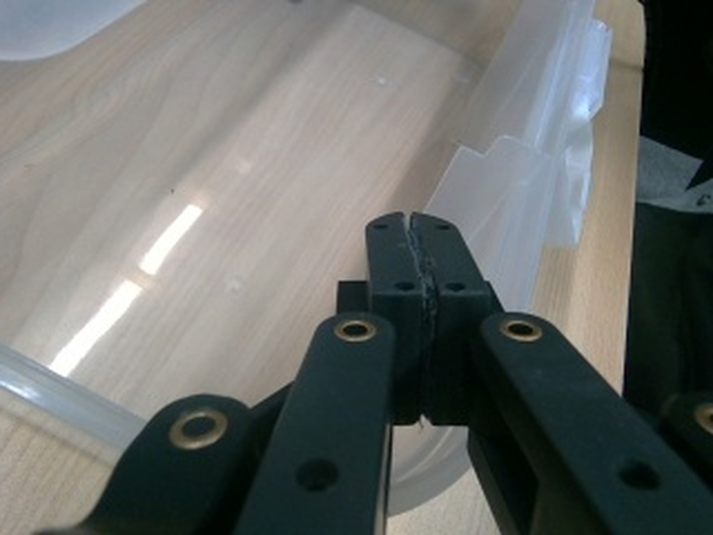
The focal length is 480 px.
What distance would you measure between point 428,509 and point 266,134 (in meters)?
0.181

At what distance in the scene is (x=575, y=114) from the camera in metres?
0.143

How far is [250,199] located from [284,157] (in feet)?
0.105

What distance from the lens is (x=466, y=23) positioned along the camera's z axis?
0.351 metres

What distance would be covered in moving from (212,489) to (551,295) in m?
0.208

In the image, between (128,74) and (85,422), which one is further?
(128,74)

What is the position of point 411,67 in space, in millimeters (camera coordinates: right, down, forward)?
(34, -125, 301)

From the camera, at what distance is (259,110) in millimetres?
249

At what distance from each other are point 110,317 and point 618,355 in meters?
0.215

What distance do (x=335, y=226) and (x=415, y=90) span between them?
121 mm

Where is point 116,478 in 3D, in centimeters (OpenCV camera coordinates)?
(-2.7, 2.3, 5.4)

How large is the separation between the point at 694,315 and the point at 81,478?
0.978ft

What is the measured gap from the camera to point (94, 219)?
19.4 centimetres

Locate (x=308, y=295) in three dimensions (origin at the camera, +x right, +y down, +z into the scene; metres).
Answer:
(-0.019, 0.011, 0.198)

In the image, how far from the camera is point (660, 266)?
0.305 meters

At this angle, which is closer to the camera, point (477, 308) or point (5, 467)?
point (477, 308)

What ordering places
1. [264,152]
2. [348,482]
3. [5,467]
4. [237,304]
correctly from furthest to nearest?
[264,152] > [237,304] > [5,467] > [348,482]

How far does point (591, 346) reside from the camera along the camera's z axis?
0.218 meters

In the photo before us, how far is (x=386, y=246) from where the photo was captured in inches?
4.22

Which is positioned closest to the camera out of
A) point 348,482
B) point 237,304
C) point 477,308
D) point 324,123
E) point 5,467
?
point 348,482

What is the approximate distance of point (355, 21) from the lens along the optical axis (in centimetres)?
31.5

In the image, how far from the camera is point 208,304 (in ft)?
0.610

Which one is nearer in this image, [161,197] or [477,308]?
[477,308]
